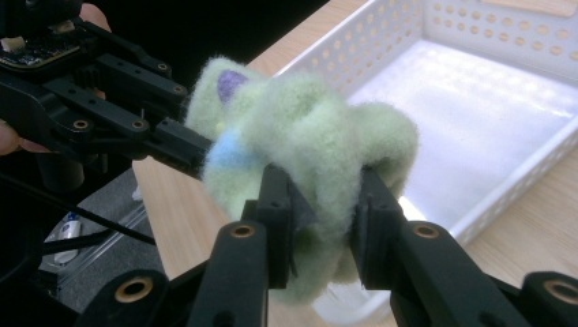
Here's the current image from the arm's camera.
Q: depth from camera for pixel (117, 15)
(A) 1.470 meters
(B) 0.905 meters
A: B
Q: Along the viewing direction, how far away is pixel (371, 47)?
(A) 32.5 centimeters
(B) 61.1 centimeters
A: A
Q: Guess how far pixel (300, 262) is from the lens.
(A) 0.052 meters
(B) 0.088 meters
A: B
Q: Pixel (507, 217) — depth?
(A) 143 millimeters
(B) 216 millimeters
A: B
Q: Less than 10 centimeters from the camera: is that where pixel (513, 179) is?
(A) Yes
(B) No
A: B
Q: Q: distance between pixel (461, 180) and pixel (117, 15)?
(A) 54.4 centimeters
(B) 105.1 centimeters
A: B
